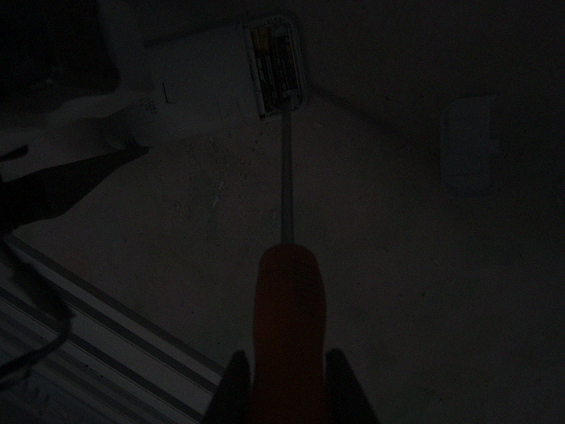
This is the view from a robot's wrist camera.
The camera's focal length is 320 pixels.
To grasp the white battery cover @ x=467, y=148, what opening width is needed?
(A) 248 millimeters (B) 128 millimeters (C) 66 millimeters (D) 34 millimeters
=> D
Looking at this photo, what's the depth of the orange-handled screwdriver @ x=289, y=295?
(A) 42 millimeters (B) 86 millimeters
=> B
